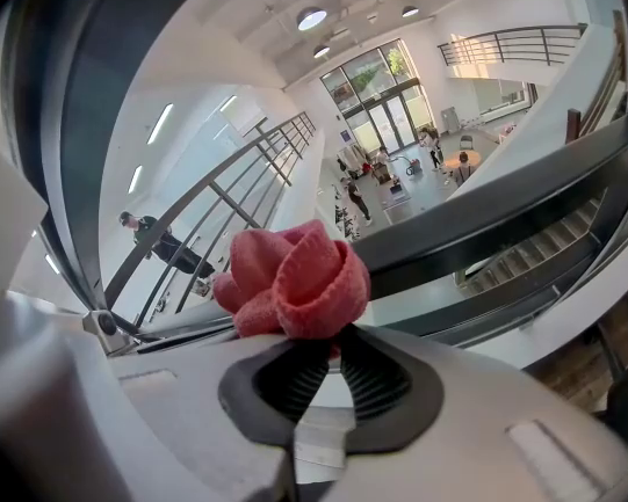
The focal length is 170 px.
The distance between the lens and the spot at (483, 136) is 365 centimetres.
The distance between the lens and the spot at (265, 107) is 314 centimetres.
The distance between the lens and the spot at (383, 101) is 477 centimetres.
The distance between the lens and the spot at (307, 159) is 325 centimetres.
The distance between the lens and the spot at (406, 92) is 435 centimetres.
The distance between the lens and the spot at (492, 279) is 190 centimetres.
